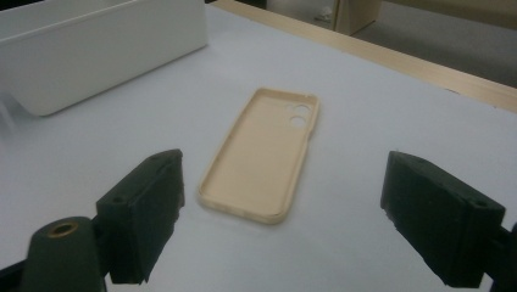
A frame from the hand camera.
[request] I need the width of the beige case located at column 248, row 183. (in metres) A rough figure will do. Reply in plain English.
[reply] A gripper closing on the beige case located at column 248, row 183 needs an opening of about 0.08 m.
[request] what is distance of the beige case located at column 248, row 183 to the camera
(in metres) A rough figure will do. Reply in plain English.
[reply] From the lens, the beige case located at column 248, row 183 is about 0.24 m away.
